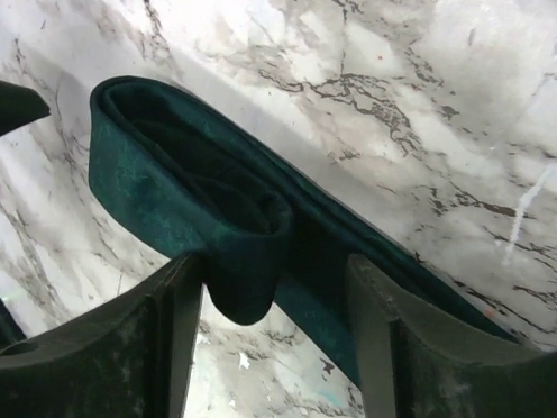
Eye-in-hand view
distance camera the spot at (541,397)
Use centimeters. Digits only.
3.9
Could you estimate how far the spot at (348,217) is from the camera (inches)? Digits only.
6.0
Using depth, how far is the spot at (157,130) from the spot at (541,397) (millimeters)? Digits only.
157
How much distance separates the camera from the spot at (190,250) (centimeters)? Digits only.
14.8
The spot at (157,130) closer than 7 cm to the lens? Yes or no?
No.
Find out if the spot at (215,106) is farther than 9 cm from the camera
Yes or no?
Yes.
